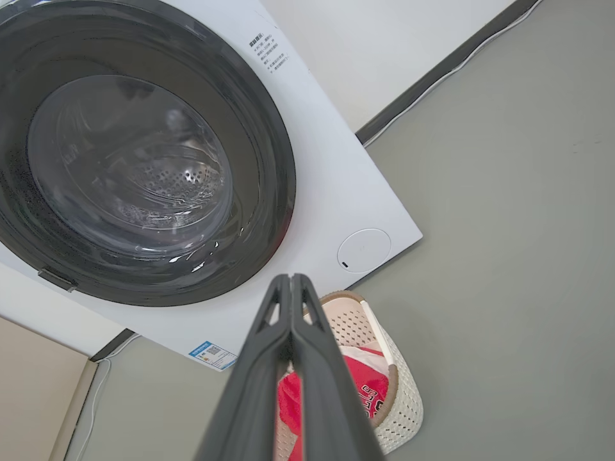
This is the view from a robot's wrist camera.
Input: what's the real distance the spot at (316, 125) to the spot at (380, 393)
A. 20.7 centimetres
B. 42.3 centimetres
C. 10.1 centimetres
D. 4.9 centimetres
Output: B. 42.3 centimetres
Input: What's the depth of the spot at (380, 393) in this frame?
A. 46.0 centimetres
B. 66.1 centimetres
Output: A. 46.0 centimetres
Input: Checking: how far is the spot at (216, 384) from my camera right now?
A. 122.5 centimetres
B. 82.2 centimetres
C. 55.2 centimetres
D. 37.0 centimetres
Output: B. 82.2 centimetres
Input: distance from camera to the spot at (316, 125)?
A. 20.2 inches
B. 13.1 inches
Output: A. 20.2 inches
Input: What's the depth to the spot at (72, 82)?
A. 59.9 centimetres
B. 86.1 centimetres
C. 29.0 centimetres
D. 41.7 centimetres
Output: D. 41.7 centimetres
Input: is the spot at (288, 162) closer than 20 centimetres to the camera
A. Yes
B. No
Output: B. No
